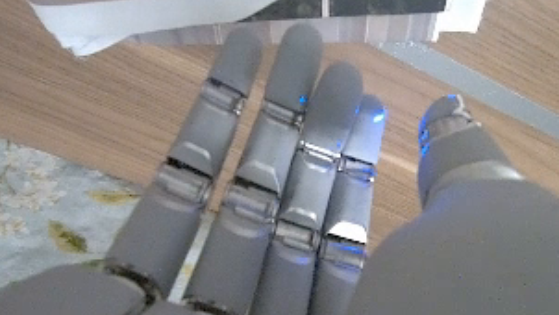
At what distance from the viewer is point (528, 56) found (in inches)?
12.29

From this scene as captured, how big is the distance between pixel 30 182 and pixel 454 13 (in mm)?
420

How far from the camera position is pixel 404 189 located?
42.9 cm

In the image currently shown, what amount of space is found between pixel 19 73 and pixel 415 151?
0.363m

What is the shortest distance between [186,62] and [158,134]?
0.091 metres

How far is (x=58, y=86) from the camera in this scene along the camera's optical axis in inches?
15.89

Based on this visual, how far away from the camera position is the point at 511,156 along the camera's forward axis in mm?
377

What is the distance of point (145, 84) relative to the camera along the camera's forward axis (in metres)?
0.386

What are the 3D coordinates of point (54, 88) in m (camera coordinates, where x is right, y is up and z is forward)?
(-0.201, 0.054, 0.406)

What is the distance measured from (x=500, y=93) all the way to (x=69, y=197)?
0.422 metres

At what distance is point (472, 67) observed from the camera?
1.068ft

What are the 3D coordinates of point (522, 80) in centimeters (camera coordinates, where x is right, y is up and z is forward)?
(19.3, 5.5, 32.6)

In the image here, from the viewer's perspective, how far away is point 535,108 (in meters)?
0.340

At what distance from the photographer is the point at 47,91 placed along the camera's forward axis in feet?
1.346

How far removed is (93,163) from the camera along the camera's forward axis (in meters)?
0.471

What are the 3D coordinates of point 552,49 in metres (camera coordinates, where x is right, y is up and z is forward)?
(0.202, 0.072, 0.305)
